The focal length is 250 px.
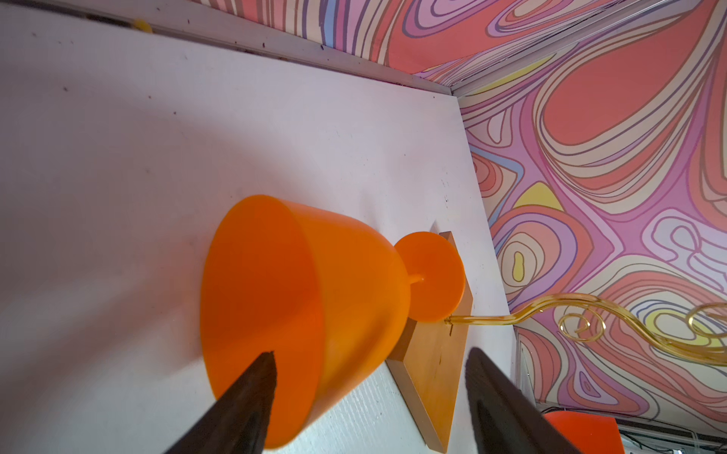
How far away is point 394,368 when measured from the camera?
0.228 meters

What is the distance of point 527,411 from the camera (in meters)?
0.066

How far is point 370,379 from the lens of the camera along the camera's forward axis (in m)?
0.212

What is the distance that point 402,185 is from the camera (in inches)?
12.89

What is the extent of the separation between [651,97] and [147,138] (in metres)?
0.870

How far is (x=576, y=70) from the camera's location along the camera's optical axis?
1.946ft

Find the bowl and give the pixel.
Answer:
[335,299]

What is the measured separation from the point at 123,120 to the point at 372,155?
20.5cm

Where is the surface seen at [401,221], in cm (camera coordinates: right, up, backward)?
(4.4, 0.2, -30.5)

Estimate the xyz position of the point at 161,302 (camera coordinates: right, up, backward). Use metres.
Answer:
(-0.089, -0.033, -0.111)

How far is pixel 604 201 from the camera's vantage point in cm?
63.3

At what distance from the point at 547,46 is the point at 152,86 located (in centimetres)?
79.0

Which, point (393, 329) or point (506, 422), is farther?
point (393, 329)

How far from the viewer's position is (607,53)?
0.563 meters

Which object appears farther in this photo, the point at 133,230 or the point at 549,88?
the point at 549,88

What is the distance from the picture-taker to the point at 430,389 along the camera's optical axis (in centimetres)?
24.9

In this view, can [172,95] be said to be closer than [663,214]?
Yes
